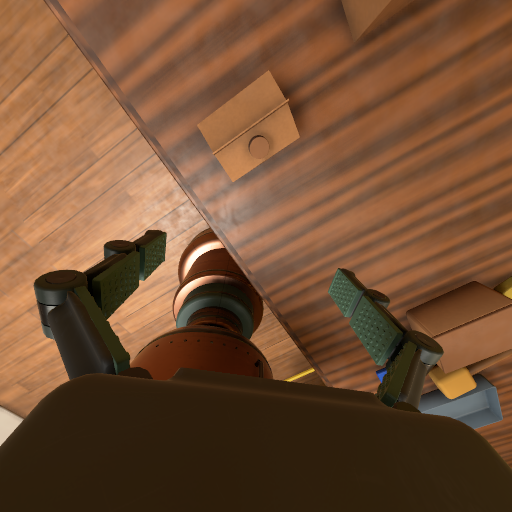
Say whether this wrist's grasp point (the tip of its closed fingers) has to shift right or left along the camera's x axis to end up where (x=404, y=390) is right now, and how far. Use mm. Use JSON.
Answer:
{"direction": "right", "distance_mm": 55}

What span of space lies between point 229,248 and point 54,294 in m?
0.386

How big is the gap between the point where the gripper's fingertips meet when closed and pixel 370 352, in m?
0.098

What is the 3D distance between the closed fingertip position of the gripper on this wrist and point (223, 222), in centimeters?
28.8

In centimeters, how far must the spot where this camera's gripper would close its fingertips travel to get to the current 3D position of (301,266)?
33.5

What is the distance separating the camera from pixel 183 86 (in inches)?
13.65

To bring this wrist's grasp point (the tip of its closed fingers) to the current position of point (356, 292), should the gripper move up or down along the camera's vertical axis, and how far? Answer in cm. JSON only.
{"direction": "down", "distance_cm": 1.9}

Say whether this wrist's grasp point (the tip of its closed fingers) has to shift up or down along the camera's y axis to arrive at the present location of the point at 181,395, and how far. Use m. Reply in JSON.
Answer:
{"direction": "down", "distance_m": 0.020}

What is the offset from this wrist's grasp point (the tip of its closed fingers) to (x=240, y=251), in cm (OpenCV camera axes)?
(-3.2, -1.7, 29.6)

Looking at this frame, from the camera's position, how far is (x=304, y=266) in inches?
19.15

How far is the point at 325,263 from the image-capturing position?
48.5cm

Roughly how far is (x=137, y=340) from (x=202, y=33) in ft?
5.629

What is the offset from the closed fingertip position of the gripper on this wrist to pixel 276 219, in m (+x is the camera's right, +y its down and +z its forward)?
(0.046, -0.084, 0.270)

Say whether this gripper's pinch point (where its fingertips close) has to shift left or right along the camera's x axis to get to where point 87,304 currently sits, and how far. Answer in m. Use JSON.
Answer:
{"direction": "left", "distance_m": 0.059}

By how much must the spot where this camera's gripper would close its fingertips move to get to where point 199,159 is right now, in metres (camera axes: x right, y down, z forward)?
(-0.103, -0.187, 0.220)

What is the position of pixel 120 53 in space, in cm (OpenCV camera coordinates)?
(-21.3, -31.8, 32.8)

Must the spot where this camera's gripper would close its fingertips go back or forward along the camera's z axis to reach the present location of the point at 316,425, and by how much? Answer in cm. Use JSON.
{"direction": "back", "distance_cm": 13.1}

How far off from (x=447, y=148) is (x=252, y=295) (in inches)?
26.92

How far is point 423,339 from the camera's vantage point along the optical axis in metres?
0.104

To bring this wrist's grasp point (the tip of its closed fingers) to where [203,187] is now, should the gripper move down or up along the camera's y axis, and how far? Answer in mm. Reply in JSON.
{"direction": "up", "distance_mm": 141}
